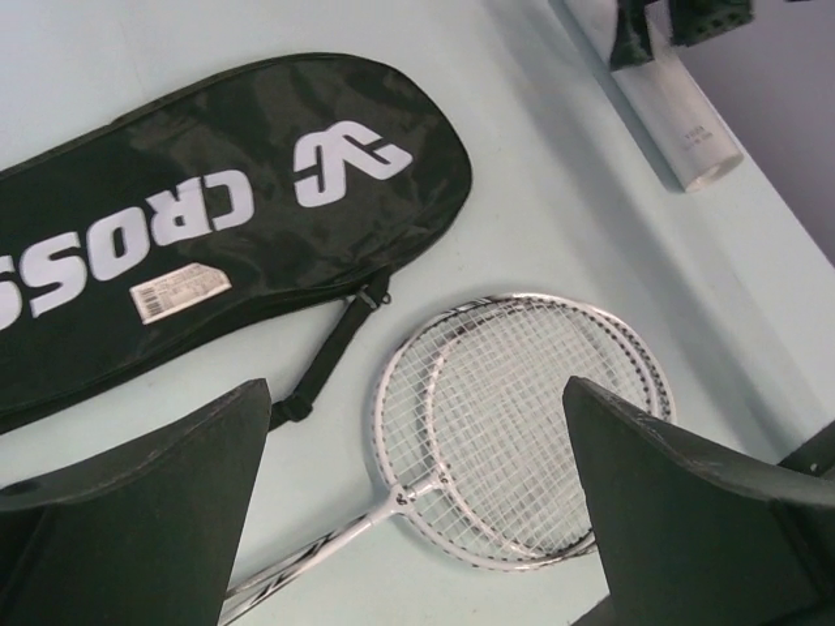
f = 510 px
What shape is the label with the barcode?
The barcode label is roughly rectangular.
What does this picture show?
Two white badminton rackets lie overlapping on a pale surface beside a dark racket cover with white lettering, with a whitish tube near the top right and dark gripper fingers at the bottom.
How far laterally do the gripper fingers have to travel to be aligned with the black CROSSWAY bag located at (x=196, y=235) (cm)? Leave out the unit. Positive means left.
16.4
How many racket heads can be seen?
There are two racket heads, one overlapping the other.
